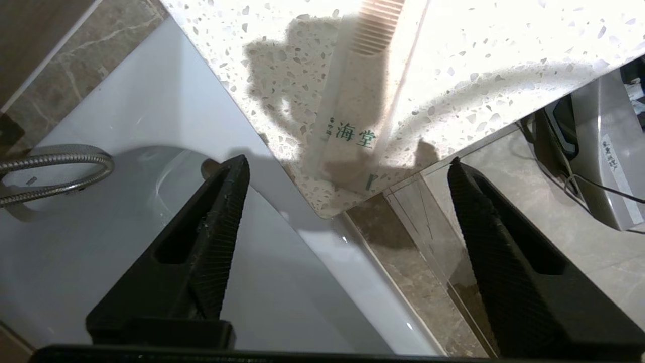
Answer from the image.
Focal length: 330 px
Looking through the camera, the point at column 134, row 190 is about 83 cm away.
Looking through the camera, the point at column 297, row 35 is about 15 cm away.
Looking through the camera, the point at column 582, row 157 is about 76 cm away.
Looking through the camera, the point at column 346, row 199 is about 19 cm away.
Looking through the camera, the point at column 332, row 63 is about 16 cm away.
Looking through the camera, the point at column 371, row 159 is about 17 cm away.
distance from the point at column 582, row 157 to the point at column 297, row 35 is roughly 86 cm
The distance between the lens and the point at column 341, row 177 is 18 cm.
